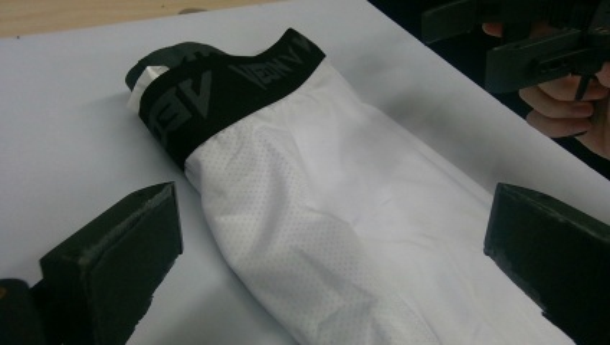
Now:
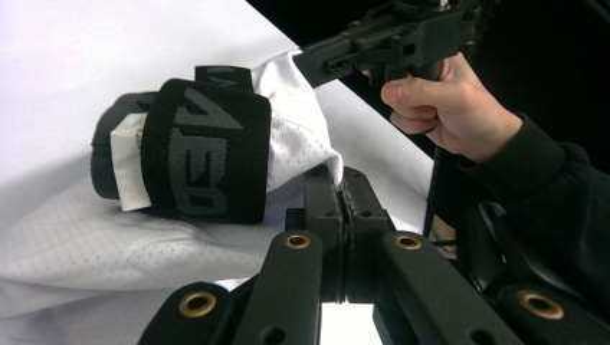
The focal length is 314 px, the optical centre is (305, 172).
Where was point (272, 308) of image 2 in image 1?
on the gripper
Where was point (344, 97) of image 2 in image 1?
[568, 163]
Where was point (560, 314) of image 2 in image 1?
on the gripper
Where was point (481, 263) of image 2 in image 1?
out of view
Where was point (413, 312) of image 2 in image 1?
on the gripper
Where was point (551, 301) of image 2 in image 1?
on the gripper
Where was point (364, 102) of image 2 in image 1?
[585, 165]
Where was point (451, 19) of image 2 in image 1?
out of view
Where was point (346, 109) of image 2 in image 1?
[577, 180]
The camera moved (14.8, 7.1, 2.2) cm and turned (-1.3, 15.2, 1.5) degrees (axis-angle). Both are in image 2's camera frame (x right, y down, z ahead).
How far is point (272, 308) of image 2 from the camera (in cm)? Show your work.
Same point in image 1: it moves with the camera, so can't triangulate
Depth ≈ 5.2 cm
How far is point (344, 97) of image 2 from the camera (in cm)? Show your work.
Same point in image 1: (568, 163)
Lens distortion: small
With the camera's turn undone = (568, 163) rotated by (1.3, -15.2, -1.5) degrees = (450, 153)
Disparity in x = 450 − 344 = 106 px
Pixels from centre = 450 − 305 = 145 px
Depth = (focal length × move right − pixels from centre × move ahead) ÷ disparity = (314 × 14.8 − 145 × 2.2) ÷ 106 = (4647.2 − 319) ÷ 106 = 4328.2 ÷ 106 = 40.8 cm
